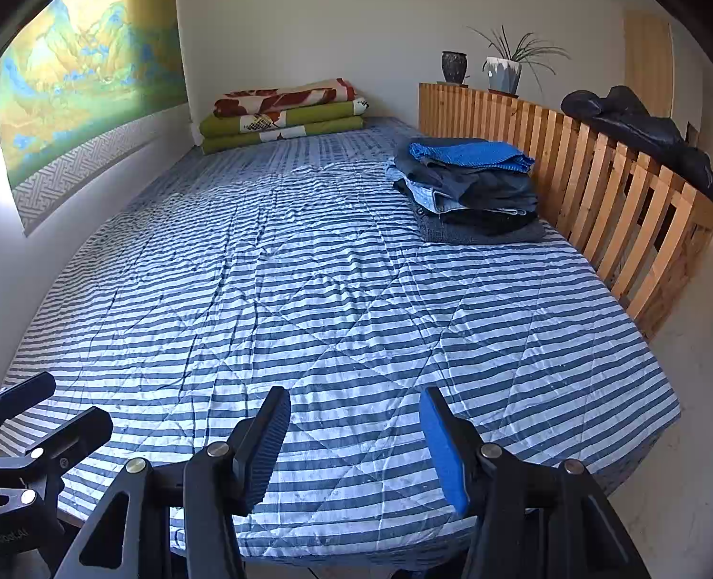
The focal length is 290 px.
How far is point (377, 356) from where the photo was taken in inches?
13.00

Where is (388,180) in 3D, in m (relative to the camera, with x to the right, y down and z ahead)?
(0.083, -0.285, 0.725)

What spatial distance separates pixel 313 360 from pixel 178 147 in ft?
5.686

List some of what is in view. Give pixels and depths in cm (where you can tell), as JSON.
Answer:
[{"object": "wooden slat rail", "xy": [605, 187]}, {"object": "blue-and-white striped quilt", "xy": [333, 292], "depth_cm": 41.4}, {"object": "dark garment", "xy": [648, 130]}, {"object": "landscape hanging", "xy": [81, 97]}]

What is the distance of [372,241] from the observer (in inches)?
19.81

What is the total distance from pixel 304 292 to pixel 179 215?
546mm

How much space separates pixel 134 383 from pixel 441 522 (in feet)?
1.335

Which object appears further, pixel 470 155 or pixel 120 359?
pixel 470 155

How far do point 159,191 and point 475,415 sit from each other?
4.225ft

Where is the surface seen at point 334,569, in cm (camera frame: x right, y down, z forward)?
(-1.9, 24.4, 16.9)

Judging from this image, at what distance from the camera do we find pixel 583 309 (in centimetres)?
36.2

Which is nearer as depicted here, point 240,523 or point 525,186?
point 240,523

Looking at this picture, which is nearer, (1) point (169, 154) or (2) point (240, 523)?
(2) point (240, 523)

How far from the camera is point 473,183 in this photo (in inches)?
16.04

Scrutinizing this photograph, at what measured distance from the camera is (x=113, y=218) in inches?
31.81

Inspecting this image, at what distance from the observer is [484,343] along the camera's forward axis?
1.091 ft

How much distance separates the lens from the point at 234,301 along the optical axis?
1.362 ft

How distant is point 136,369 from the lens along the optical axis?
324mm
